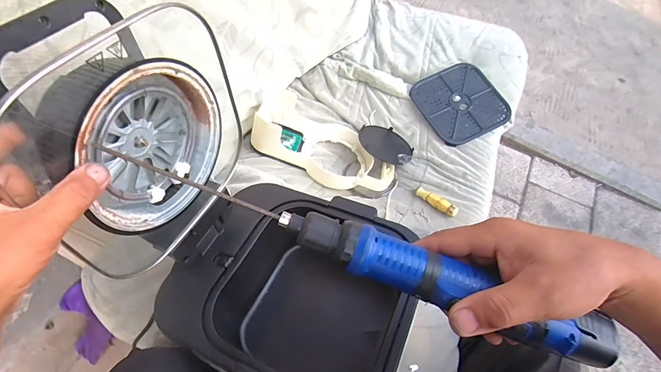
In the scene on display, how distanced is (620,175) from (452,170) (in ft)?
3.035

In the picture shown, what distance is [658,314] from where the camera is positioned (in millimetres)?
263

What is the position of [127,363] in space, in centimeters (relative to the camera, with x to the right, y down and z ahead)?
(-25.7, 22.5, 42.5)

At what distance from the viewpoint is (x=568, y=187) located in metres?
1.244

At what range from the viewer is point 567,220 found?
1197mm

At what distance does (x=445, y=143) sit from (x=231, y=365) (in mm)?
689

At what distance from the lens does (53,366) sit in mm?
862

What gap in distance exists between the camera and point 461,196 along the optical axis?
30.30 inches

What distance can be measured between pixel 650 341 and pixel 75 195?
1.652 feet

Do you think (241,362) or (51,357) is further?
(51,357)

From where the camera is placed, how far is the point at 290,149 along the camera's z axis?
2.474 ft

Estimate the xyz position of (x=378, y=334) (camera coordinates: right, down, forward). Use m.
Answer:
(0.076, 0.233, 0.527)

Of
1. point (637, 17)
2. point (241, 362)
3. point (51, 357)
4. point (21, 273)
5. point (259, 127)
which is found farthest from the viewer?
point (637, 17)

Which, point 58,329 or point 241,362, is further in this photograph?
point 58,329

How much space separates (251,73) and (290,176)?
0.790 feet

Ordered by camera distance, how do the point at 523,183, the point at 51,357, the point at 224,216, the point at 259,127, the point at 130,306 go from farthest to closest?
the point at 523,183 > the point at 51,357 > the point at 259,127 > the point at 130,306 > the point at 224,216

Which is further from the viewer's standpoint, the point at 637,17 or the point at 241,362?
the point at 637,17

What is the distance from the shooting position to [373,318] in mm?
537

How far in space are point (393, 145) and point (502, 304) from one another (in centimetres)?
63.7

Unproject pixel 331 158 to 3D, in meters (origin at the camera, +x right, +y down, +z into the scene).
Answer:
(0.003, -0.068, 0.824)

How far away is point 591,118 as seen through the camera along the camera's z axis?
1415mm

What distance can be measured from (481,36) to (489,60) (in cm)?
9.0

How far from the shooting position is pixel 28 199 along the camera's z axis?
10.78 inches
